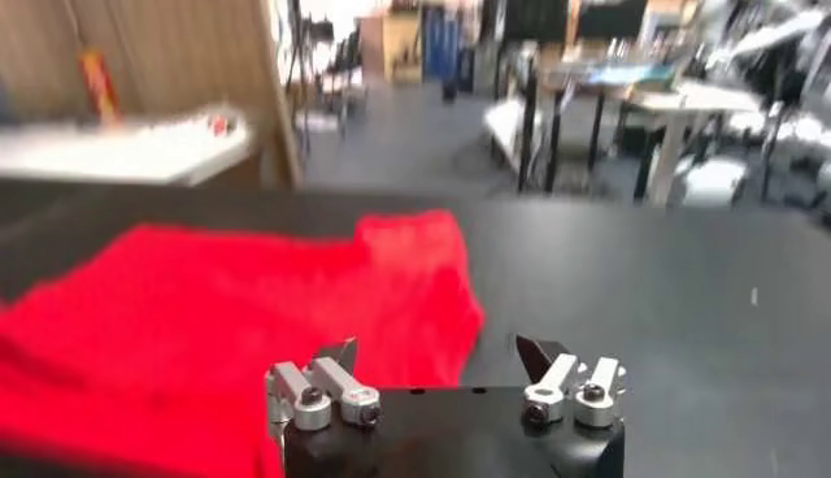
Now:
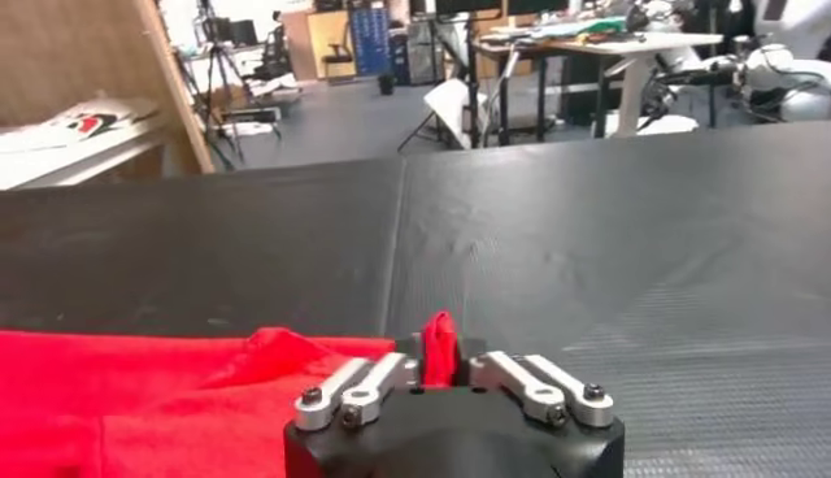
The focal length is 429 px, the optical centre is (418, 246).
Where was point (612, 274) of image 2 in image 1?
[565, 300]
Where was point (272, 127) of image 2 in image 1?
[338, 126]
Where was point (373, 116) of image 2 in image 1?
[432, 125]
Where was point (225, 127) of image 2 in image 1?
[297, 122]
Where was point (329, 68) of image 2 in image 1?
[396, 72]
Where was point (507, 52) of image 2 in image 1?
[562, 90]
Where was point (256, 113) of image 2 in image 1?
[325, 111]
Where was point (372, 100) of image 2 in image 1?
[434, 107]
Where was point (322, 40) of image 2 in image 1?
[393, 46]
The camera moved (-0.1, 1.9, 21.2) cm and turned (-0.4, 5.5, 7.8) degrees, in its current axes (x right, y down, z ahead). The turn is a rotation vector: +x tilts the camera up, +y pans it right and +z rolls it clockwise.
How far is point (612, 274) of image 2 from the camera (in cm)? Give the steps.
Same point in image 1: (565, 300)
Lens distortion: small
With the camera's turn undone = (565, 300) rotated by (0.4, -5.5, -7.8) degrees = (526, 278)
Shift in x = 526 - 612 = -86 px
Pixels from centre = 526 - 418 = 108 px
Depth = (focal length * move right - pixels from centre * move ahead) / shift = (429 * (-0.1) - 108 * 21.2) / (-86) = (-42.9 - 2289.6) / (-86) = -2332.5 / (-86) = 27.1 cm
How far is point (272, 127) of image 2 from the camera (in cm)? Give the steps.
Same point in image 1: (338, 126)
Lens distortion: small
With the camera's turn undone = (338, 126) rotated by (0.4, -5.5, -7.8) degrees = (278, 135)
Shift in y = 135 - 127 = 8 px, too small to triangulate
Estimated depth: about 437.0 cm
